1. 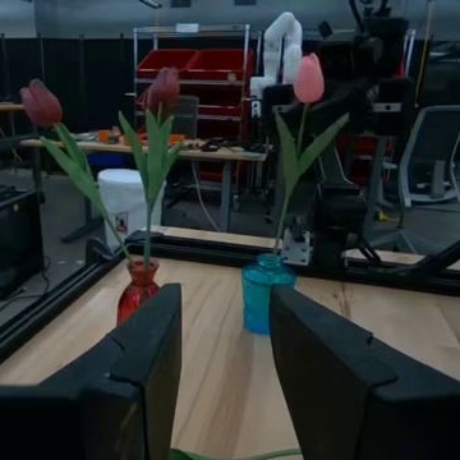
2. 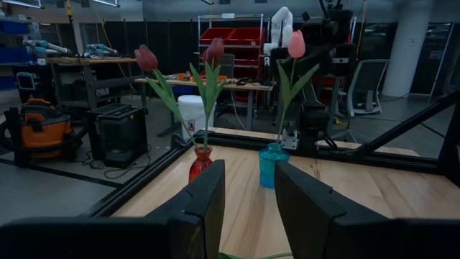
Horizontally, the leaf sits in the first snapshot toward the right.
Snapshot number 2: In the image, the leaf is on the right.
